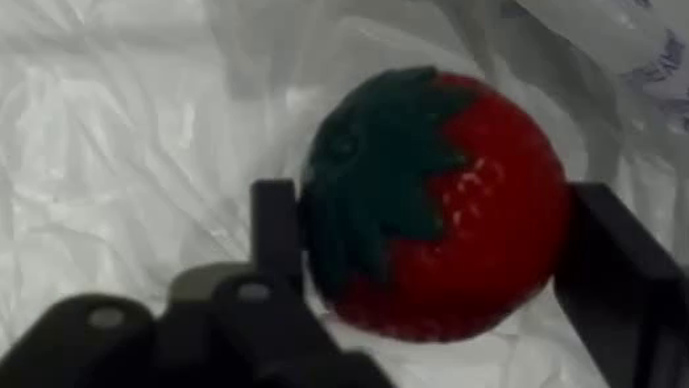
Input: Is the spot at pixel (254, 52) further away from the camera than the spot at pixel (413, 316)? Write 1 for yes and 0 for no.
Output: 1
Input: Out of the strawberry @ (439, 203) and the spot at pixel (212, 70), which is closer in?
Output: the strawberry @ (439, 203)
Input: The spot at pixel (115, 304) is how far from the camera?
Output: 119 mm
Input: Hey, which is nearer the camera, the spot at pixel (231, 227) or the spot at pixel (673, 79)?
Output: the spot at pixel (673, 79)
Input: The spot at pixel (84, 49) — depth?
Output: 261 mm
